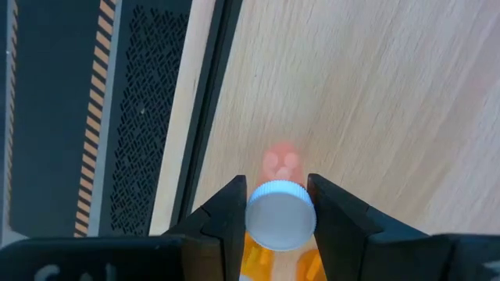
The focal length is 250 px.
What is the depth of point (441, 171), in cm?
14.4
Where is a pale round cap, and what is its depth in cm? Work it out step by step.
Location: (280, 215)
Edges: (245, 215), (315, 215)
Apparent size = 315 - 245 = 70 px
Actual size ~ 2.4 cm
Depth = focal length * actual size / apparent size = 250 * 2.4 / 70 = 8.6 cm
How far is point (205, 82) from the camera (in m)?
0.167
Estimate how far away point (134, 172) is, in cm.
54.9
